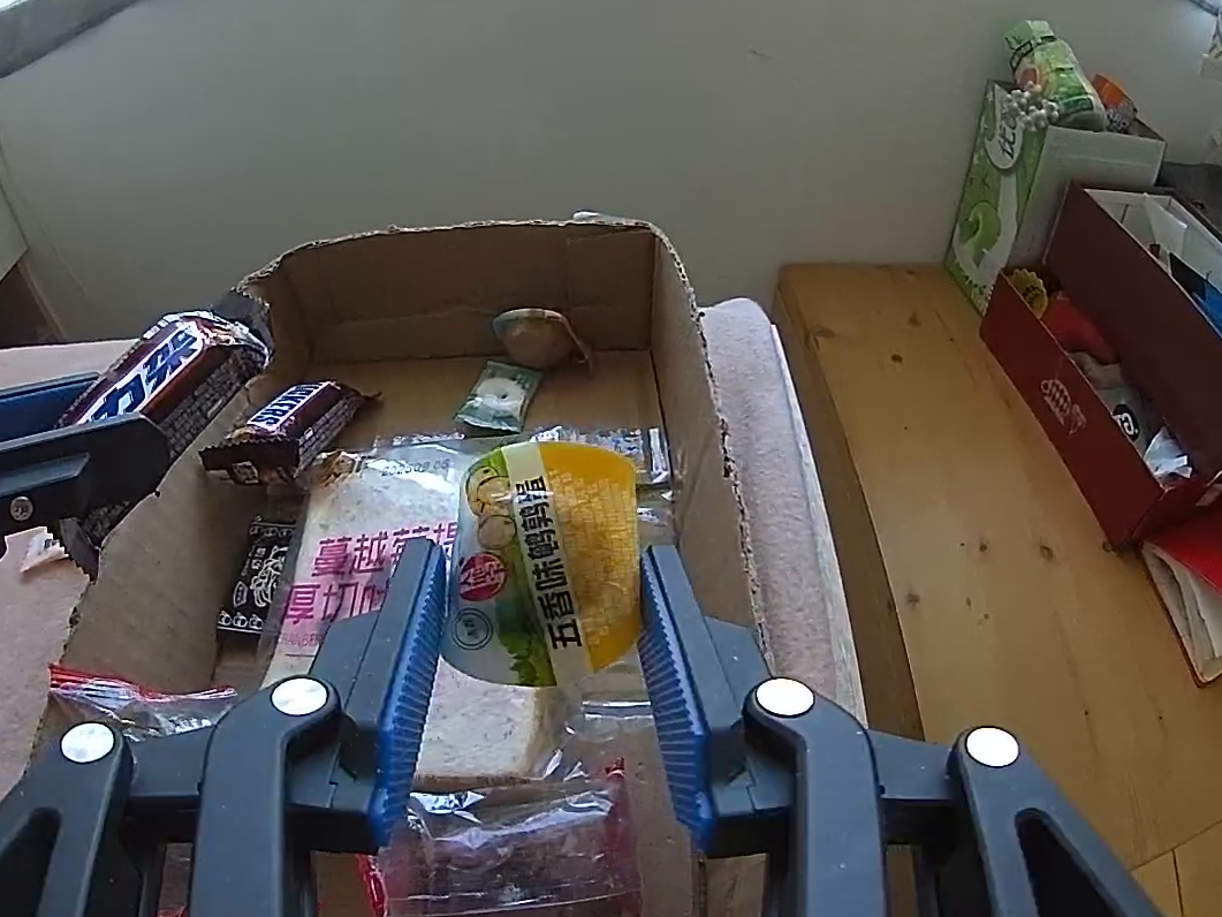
Estimate the camera's range to the red box seen at (1093, 235).
50.6 cm

For a two-finger grasp, how wide is the yellow egg-snack packet seen at (549, 593)?
3.0 cm

Which is nearer to the camera, would you say: the yellow egg-snack packet seen at (549, 593) or the dark chocolate bar seen at (274, 442)?
the yellow egg-snack packet

